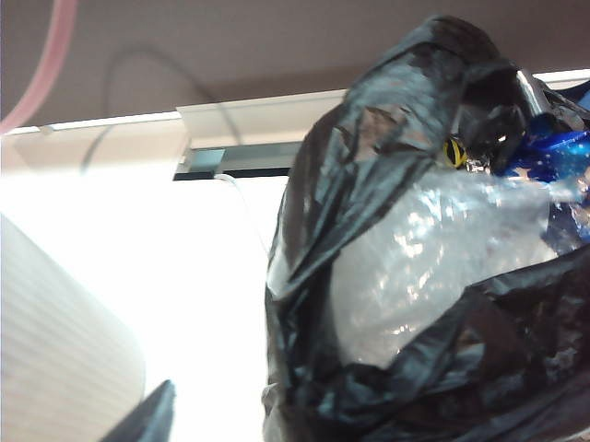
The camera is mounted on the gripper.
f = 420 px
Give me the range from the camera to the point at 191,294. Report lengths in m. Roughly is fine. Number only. 0.49
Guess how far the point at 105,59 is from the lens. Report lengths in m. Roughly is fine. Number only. 0.62
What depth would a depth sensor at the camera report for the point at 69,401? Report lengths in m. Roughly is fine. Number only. 0.33
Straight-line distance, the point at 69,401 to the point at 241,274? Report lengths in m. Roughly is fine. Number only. 0.21
